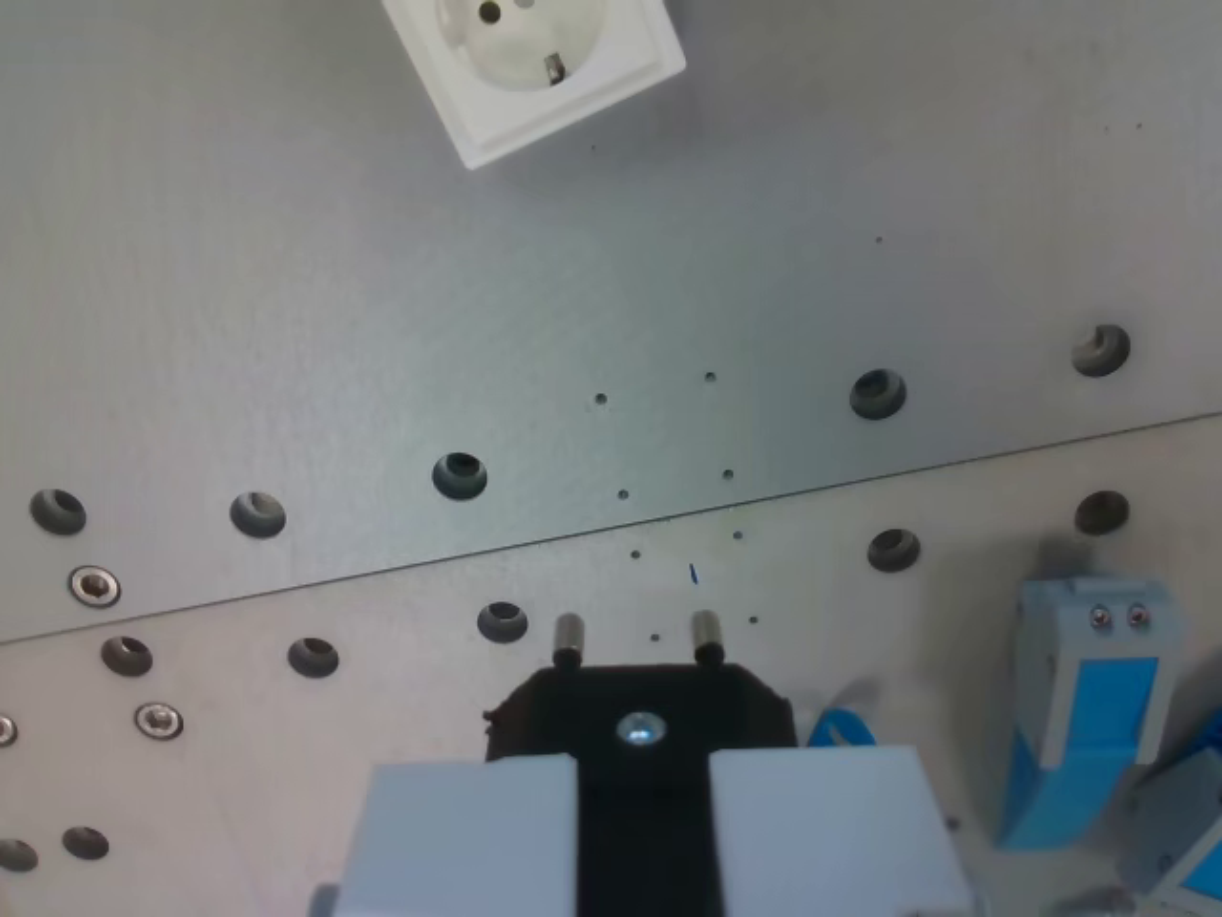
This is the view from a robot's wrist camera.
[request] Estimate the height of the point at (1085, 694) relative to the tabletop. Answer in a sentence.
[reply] The point at (1085, 694) is 0.041 metres above the tabletop.
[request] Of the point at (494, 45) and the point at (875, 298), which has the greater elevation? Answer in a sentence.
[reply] Of the point at (494, 45) and the point at (875, 298), the point at (494, 45) is higher.
